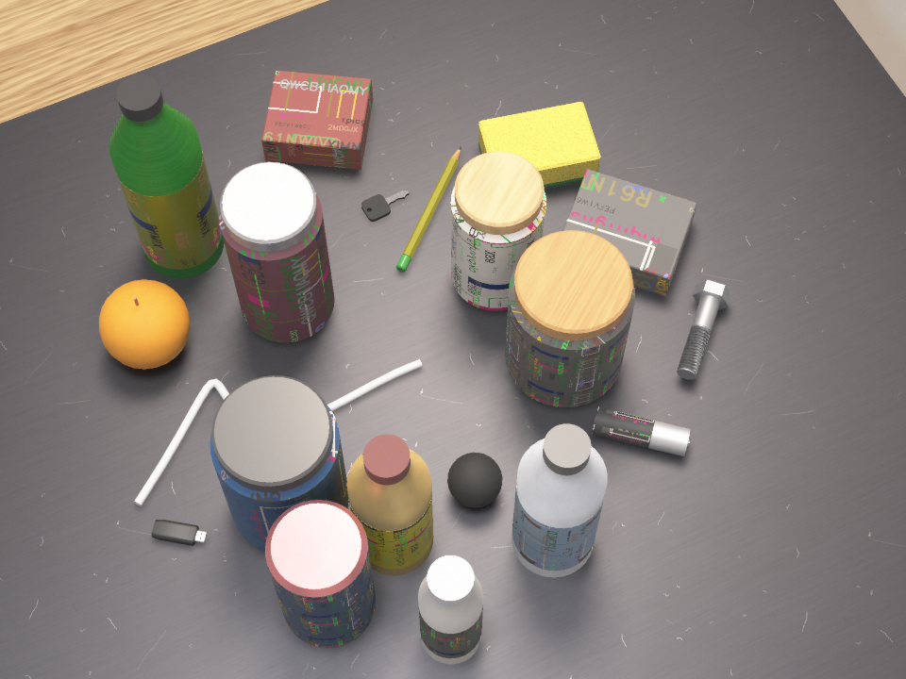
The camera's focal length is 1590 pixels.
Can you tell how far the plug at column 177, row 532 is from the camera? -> 44.9 inches
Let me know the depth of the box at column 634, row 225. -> 48.6 inches
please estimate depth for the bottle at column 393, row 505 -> 40.5 inches
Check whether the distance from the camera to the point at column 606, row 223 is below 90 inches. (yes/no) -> yes
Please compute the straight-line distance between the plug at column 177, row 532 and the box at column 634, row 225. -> 16.5 inches
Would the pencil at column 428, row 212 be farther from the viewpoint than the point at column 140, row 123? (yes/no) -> yes
